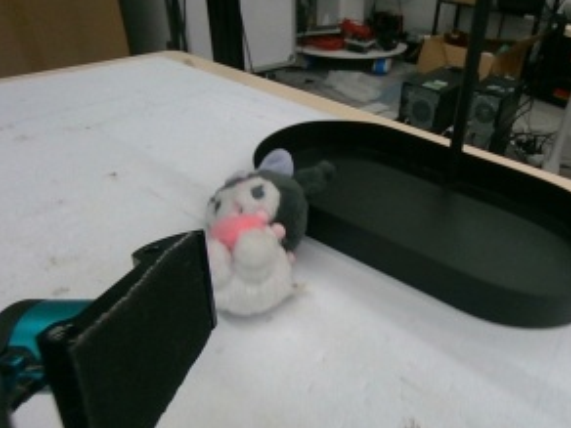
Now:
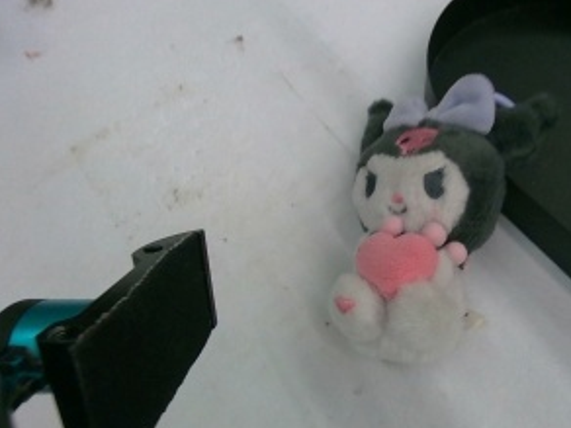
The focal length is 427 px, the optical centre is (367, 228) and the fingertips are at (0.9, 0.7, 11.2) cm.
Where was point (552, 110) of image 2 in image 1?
[329, 168]
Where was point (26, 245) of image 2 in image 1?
out of view
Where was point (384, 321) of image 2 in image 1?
[232, 262]
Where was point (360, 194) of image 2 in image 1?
[211, 214]
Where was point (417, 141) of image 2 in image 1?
[246, 179]
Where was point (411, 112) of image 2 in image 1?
[241, 173]
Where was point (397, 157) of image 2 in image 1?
[233, 186]
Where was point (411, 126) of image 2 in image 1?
[243, 180]
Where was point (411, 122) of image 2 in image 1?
[242, 175]
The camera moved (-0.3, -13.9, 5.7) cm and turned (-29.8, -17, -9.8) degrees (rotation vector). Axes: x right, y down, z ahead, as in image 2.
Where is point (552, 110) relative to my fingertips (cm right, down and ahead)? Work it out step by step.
Same point in image 1: (329, 168)
Lens distortion: small
With the camera's turn undone = (329, 168) rotated by (29.8, 17, 9.8) degrees = (504, -104)
Parallax in y = -104 − 110 = -214 px
Pixels from centre = -104 − 228 = -332 px
Depth = (focal length × move down − pixels from centre × move ahead) ÷ parallax = (427 × (-13.9) − (-332) × 5.7) ÷ (-214) = (-5935.3 − (-1892.4)) ÷ (-214) = -4042.9 ÷ (-214) = 18.9 cm
Right of the camera = (x − centre x) × depth ÷ focal length = (552 − 367) × 18.9 ÷ 427 = 8.2 cm
Down from the camera = (y − centre y) × depth ÷ focal length = (110 − 228) × 18.9 ÷ 427 = -5.2 cm
From the fingertips = (right, down, depth) − fingertips = (8.2, -5.2, 18.9) − (0.9, 0.7, 11.2) = (7.3, -5.9, 7.7) cm
Is that point where the fingertips would close? no
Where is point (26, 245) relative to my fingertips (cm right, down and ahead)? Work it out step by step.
Same point in image 1: out of view, so can't triangulate
Depth ≈ 22.0 cm
Right of the camera ≈ -17.8 cm
Down from the camera ≈ 0.9 cm
From the fingertips = (right, down, depth) − fingertips = (-17.8, 0.9, 22.0) − (0.9, 0.7, 11.2) = (-18.7, 0.2, 10.8) cm
Is that point where the fingertips would close? no
